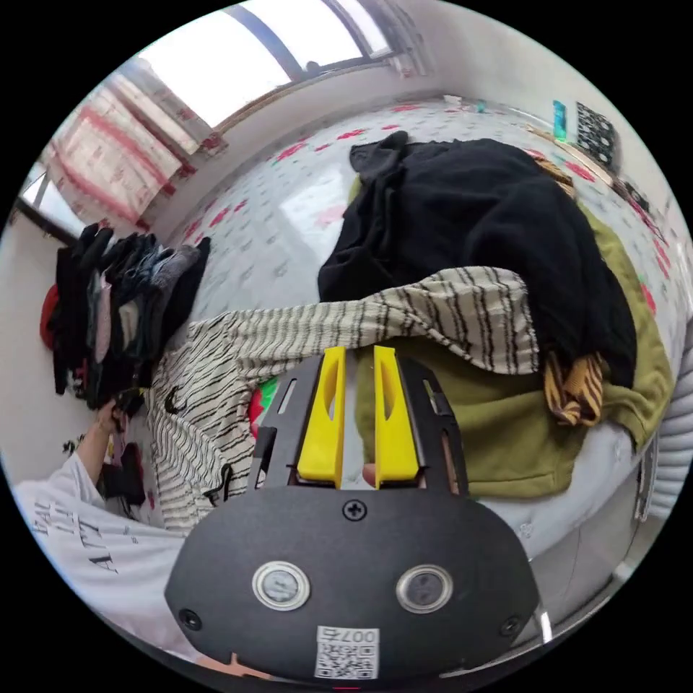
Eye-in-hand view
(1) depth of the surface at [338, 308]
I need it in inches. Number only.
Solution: 9.7
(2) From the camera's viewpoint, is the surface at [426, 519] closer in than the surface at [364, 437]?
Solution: Yes.
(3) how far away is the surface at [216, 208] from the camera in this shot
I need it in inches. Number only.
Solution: 31.0
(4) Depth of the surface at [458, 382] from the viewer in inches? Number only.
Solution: 7.9
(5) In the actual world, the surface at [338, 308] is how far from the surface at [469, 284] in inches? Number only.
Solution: 5.9
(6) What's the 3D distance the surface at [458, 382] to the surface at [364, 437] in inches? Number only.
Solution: 4.6
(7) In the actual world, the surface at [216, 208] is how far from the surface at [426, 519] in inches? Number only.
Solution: 52.4
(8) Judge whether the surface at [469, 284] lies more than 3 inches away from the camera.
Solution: Yes.
